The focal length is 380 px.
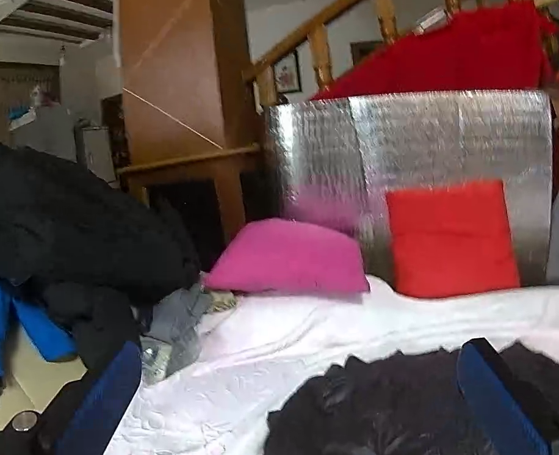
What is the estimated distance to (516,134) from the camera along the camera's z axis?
3.301 feet

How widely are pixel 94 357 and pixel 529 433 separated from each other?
72.8 cm

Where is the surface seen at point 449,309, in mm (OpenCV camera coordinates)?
(417, 203, 841)

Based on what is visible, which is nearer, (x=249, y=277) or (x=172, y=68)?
(x=249, y=277)

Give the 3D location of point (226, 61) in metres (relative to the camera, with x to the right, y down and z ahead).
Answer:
(-0.175, -0.532, 1.114)

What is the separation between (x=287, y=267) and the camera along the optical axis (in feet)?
2.858

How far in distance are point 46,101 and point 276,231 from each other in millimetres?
4038

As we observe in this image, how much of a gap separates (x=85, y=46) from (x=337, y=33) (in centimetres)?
341.6

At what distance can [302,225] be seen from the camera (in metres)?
1.045

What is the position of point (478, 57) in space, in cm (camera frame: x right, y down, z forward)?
(63.7, -55.6, 100.5)

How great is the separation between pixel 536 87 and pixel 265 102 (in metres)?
0.935

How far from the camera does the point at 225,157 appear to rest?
1.104m

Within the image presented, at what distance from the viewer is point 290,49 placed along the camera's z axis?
1.219 metres

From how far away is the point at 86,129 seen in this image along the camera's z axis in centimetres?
421.5

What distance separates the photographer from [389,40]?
1.128 meters

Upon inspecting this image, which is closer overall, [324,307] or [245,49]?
[324,307]

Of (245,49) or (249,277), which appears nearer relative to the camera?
(249,277)

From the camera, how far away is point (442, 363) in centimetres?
58.0

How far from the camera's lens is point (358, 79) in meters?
1.141

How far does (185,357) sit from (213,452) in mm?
321

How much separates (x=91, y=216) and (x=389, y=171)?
89.8cm
